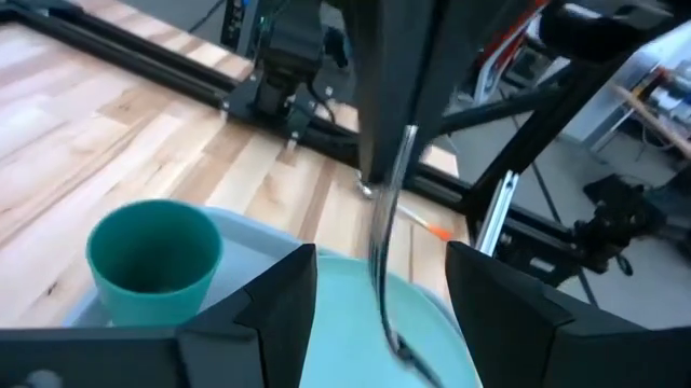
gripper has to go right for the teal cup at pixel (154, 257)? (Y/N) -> N
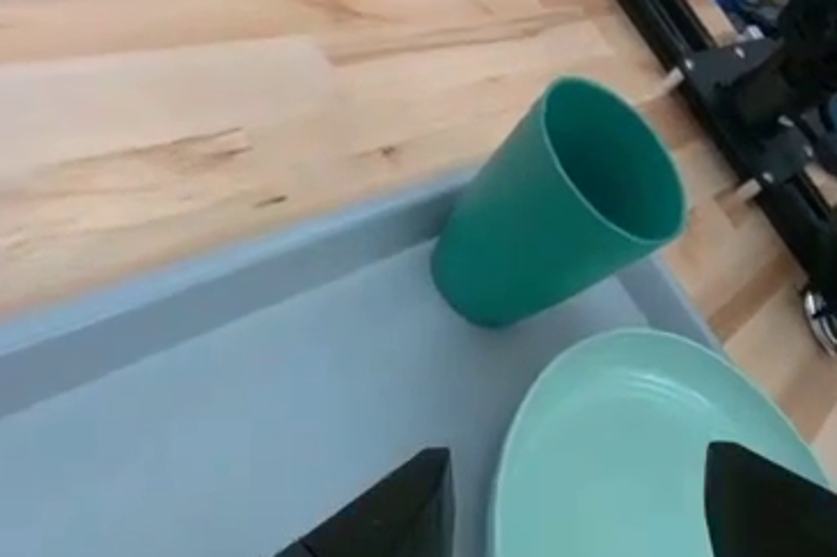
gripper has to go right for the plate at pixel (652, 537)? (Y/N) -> Y
